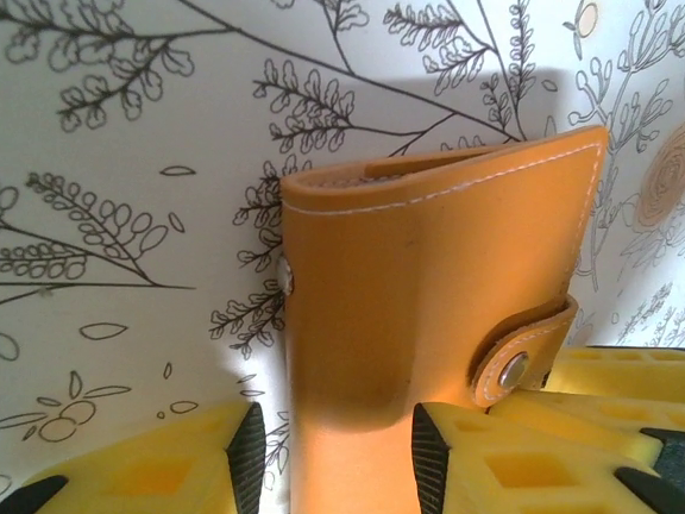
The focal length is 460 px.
The distance between the lens and the snap strap seen at (522, 355) is 4.2 inches.
From the lens, the surface at (268, 17) is about 2.5 inches away.
Seen from the camera, the surface at (434, 355) lies at a depth of 3.7 inches.
The camera is separated from the surface at (558, 261) by 4.2 inches.
For the surface at (666, 311) versus the surface at (649, 218), the deeper object is the surface at (666, 311).
The estimated depth of the surface at (121, 250) from the camera is 2.6 inches.
The range from the camera to the surface at (546, 206) is 3.7 inches.
